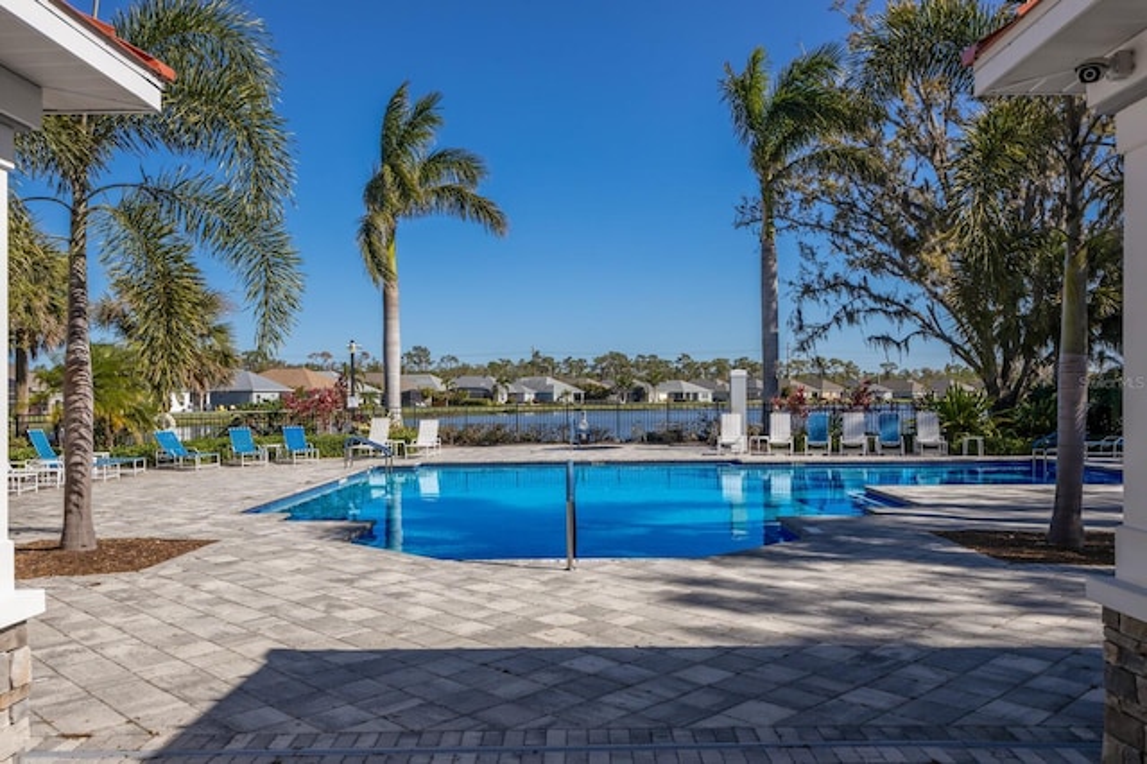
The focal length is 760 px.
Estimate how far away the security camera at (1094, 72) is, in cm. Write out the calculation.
Edge pixels: (1075, 71), (1107, 71)
Real size ~ 12.1 cm
Size in pixels = 1107 - 1075 = 32 px
Depth = focal length * real size / size in pixels = 760 * 12.1 / 32 = 287.4 cm
